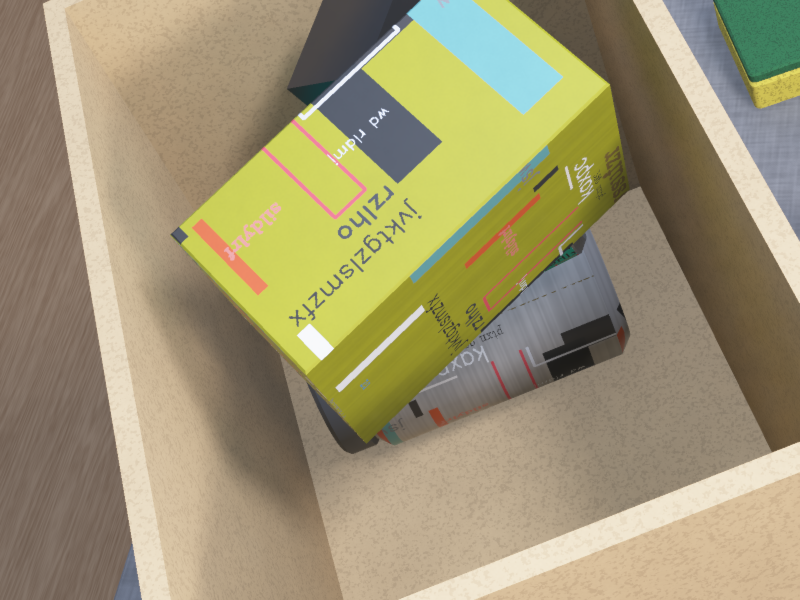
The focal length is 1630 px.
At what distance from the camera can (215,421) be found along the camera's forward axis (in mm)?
573

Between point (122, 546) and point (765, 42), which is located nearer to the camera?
point (765, 42)

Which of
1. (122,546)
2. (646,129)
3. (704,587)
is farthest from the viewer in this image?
(122,546)

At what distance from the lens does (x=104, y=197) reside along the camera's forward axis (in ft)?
1.786

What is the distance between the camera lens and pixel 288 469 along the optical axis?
0.669 meters

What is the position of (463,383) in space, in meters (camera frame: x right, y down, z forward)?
(0.026, 0.034, 0.659)

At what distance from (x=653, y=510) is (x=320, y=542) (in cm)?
28.7

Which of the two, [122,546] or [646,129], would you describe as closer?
[646,129]

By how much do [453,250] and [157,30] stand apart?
0.193 m

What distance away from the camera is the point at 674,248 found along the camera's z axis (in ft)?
2.332

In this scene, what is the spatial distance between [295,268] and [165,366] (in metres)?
0.074

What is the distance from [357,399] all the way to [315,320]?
45 mm

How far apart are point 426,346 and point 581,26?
0.206m

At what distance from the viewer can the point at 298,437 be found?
0.721m

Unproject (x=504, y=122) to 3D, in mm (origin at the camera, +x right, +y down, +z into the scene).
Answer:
(31, -53, 486)

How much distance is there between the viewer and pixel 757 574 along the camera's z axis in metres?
0.435

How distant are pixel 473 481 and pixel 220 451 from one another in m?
0.158

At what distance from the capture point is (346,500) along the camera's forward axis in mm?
701

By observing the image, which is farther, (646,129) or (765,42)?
(765,42)

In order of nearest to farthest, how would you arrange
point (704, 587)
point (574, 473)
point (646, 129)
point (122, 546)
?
point (704, 587), point (646, 129), point (574, 473), point (122, 546)

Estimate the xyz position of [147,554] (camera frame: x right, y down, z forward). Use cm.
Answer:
(-6.9, 7.0, 44.6)

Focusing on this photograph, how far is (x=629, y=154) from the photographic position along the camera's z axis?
0.735m

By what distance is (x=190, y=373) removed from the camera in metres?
0.565
